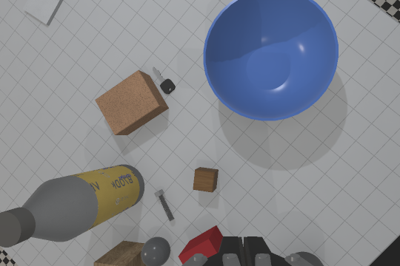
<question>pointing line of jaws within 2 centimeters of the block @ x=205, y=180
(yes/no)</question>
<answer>No</answer>
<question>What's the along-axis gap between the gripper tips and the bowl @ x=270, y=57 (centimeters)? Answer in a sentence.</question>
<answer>Counting only the direction the gripper points, the bowl @ x=270, y=57 is ahead of the jaw tips by 19.7 centimeters.</answer>
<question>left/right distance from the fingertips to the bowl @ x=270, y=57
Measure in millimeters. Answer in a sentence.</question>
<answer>The side-to-side move that centers the gripper on the bowl @ x=270, y=57 is 52 millimeters right.</answer>
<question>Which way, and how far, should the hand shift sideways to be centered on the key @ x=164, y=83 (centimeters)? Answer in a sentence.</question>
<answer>I need to move sideways to line up with the key @ x=164, y=83, and the move is 10.1 centimeters left.</answer>
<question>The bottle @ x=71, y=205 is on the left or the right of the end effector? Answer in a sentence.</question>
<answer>Relative to my fingers, the bottle @ x=71, y=205 is on my left.</answer>
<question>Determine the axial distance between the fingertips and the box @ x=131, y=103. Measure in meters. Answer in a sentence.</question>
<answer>The remaining forward travel before the fingers are even with the box @ x=131, y=103 is 0.199 meters.</answer>
